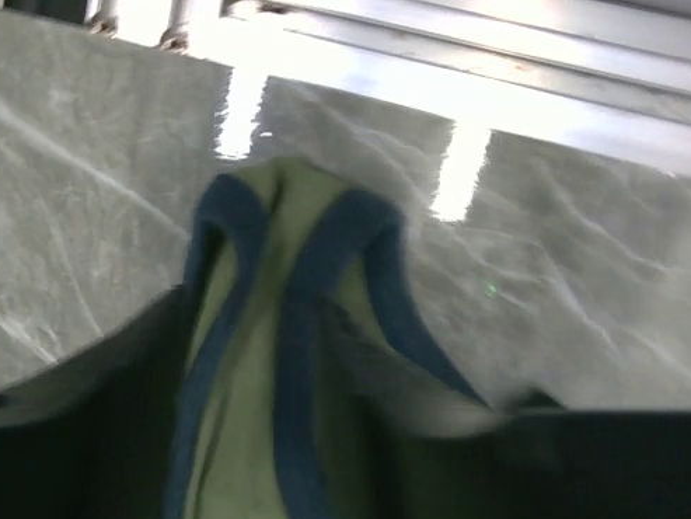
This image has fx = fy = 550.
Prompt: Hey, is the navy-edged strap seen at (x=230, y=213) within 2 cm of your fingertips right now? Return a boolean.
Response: False

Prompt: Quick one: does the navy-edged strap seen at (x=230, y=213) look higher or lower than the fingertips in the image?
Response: Higher

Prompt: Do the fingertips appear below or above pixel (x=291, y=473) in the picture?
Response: Above

